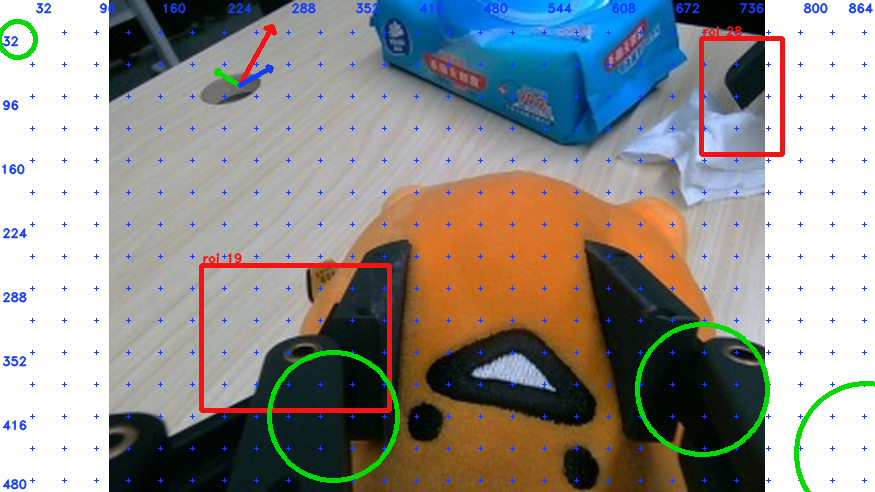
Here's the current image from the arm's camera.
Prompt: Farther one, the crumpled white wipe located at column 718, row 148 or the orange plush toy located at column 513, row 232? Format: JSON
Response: {"estimate": "crumpled white wipe"}

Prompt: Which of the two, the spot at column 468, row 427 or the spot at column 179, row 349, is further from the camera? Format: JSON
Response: {"estimate": "spot at column 179, row 349"}

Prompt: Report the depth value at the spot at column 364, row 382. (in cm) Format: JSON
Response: {"estimate_cm": 7.5}

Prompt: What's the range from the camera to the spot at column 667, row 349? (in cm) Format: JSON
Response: {"estimate_cm": 7.0}

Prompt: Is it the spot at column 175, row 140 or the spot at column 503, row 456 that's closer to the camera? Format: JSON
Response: {"estimate": "spot at column 503, row 456"}

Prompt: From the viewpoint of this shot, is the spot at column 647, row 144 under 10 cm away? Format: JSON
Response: {"estimate": false}

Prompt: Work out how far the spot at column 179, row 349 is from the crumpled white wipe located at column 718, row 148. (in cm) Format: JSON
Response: {"estimate_cm": 29.6}

